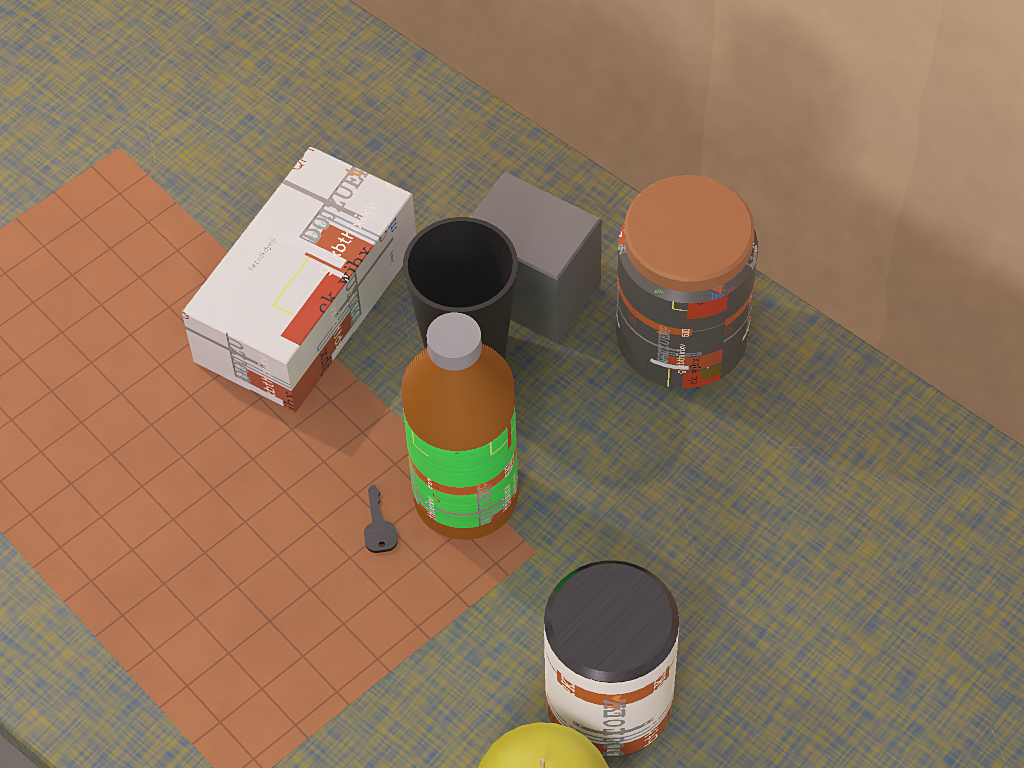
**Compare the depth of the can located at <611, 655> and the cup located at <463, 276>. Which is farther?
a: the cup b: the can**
a

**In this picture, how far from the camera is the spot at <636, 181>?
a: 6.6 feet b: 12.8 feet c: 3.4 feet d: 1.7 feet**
a

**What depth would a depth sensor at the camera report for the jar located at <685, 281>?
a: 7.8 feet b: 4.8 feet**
b

